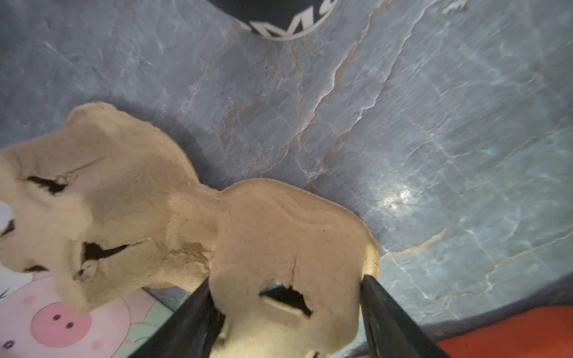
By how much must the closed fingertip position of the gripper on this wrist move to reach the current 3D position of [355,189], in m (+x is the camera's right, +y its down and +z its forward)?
(0.038, -0.041, 0.018)

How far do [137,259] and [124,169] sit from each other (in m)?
0.04

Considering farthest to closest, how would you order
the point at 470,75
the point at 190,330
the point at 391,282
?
the point at 391,282, the point at 470,75, the point at 190,330

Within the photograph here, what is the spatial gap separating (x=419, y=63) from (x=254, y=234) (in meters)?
0.11

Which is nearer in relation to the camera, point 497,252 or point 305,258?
point 305,258

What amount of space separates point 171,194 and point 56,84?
0.11 metres

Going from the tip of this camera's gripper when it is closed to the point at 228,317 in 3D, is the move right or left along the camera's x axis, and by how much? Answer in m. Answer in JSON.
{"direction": "left", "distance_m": 0.023}

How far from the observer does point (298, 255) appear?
8.4cm

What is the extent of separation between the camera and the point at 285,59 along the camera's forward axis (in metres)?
0.10

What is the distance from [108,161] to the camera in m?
0.09

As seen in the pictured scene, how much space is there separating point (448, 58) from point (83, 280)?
190mm

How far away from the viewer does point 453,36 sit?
90 millimetres

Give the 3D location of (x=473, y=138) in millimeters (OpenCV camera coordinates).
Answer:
(89, -15, 98)

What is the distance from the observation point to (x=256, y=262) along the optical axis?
81 mm

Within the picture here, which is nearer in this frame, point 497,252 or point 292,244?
point 292,244

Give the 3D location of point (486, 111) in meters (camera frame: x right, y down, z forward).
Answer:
(0.092, -0.027, 0.094)

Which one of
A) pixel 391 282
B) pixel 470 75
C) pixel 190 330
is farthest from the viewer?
pixel 391 282

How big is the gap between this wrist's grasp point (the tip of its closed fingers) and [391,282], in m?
0.07

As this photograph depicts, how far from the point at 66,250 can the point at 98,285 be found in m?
0.02

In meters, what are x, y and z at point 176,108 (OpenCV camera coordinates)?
(-0.067, -0.035, 0.119)

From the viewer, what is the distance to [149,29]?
0.11 meters

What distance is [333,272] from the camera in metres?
0.08

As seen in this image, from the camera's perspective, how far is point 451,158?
101 mm

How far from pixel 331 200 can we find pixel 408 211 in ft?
0.14

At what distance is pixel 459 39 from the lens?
0.296 ft

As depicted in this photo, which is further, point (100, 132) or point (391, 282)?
point (391, 282)

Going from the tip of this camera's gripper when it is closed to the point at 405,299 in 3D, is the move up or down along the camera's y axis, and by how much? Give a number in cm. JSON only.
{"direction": "down", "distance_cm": 2.2}
